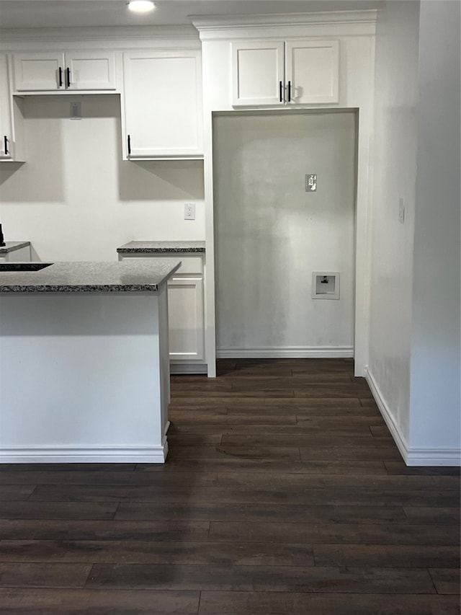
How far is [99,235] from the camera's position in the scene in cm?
487

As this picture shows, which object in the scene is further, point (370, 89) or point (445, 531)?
point (370, 89)

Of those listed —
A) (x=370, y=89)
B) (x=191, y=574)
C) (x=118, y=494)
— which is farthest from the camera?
(x=370, y=89)

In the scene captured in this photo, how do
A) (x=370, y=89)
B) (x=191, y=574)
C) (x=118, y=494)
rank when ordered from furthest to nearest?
1. (x=370, y=89)
2. (x=118, y=494)
3. (x=191, y=574)

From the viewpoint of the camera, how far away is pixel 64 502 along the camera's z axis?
8.83 ft

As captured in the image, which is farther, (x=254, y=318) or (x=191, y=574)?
(x=254, y=318)

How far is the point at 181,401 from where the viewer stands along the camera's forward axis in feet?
12.9

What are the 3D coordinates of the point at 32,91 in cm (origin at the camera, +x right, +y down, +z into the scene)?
(-135, -147, 445)

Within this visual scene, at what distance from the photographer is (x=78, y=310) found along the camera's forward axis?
2939mm

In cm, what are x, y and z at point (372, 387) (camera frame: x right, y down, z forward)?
(88, 50, 405)

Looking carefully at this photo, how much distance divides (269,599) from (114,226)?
3.34 m

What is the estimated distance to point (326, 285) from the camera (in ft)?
15.6

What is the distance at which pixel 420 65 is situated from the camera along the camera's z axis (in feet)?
9.04

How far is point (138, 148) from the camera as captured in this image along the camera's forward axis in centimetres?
445

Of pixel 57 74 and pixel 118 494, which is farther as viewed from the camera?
pixel 57 74

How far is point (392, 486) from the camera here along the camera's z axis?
280cm

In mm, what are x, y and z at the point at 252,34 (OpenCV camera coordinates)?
(139, -1731, 4125)

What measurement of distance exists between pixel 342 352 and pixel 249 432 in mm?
1605

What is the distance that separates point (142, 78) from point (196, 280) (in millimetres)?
1393

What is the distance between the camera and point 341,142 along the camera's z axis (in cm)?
454

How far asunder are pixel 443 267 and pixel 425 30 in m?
1.00

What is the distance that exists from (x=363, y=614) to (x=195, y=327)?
269 centimetres

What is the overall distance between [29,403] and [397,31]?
2.60 metres
